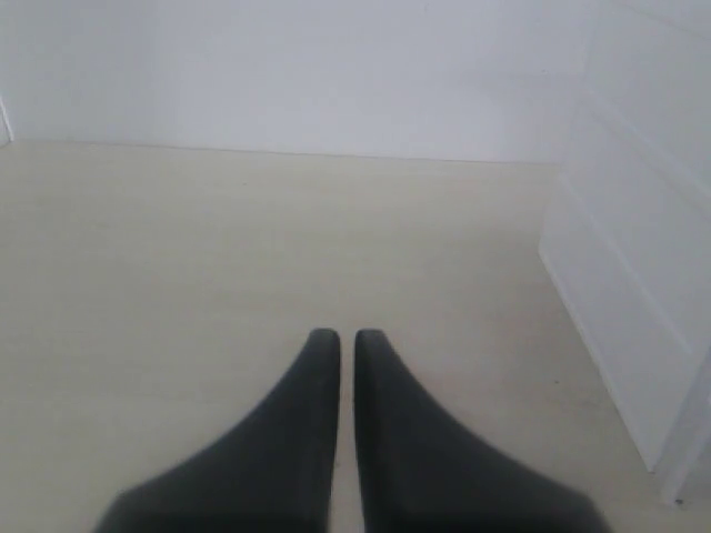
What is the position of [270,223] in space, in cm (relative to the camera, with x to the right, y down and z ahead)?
(-6.2, -1.4, 40.7)

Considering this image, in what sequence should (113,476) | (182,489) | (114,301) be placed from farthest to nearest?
(114,301) → (113,476) → (182,489)

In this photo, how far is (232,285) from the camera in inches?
13.41

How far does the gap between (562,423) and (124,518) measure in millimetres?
244

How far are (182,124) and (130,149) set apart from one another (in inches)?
2.17

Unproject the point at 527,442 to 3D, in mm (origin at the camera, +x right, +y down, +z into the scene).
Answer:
(78, 90, 248)

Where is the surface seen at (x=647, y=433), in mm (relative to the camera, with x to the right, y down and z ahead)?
(128, 83, 240)

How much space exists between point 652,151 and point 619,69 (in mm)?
52

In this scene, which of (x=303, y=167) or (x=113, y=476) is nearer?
(x=113, y=476)

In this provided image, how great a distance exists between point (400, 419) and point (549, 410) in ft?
0.698

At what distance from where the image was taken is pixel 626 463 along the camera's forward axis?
0.240 metres

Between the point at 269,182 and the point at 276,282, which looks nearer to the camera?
the point at 276,282

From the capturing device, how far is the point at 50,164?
1.600ft

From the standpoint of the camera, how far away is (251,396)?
0.265m

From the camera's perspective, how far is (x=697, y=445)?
8.21 inches

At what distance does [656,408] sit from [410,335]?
0.395 ft

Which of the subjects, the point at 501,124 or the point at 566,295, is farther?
the point at 501,124

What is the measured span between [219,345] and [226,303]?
3.6cm

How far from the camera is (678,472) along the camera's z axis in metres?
0.220

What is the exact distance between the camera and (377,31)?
1.516ft

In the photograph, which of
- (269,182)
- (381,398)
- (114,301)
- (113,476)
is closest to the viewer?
(381,398)

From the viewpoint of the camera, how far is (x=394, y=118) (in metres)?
0.501

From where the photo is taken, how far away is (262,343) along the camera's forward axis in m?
0.297
